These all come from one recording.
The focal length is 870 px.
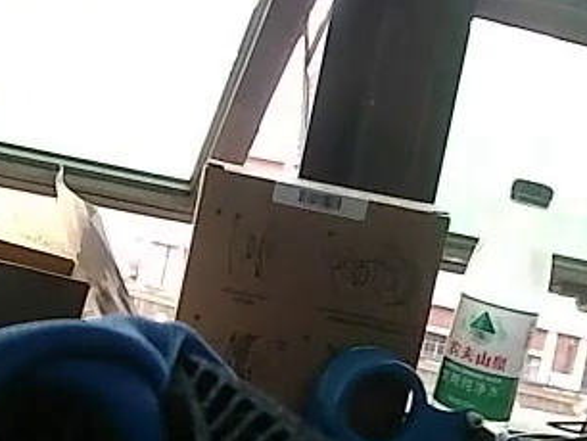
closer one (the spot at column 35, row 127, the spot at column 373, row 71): the spot at column 373, row 71
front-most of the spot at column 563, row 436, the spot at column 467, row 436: the spot at column 467, row 436
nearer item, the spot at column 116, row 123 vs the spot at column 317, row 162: the spot at column 317, row 162
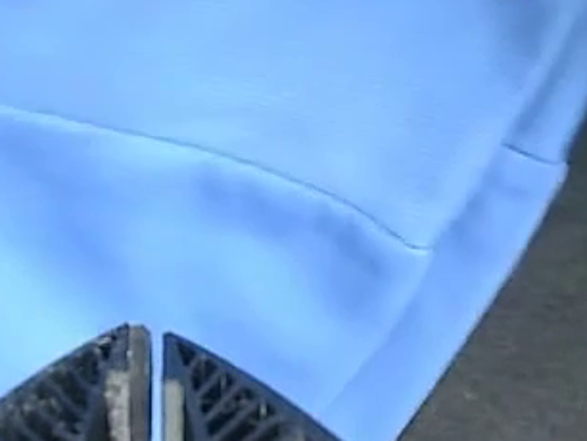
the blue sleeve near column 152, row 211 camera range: 17.7 centimetres
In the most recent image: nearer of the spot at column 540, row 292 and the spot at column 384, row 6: the spot at column 384, row 6
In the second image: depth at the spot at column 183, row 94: 17.0 centimetres
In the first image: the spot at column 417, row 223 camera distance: 65.8 centimetres
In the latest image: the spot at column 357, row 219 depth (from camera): 18.1 centimetres
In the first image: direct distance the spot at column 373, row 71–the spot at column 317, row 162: 8.5 centimetres
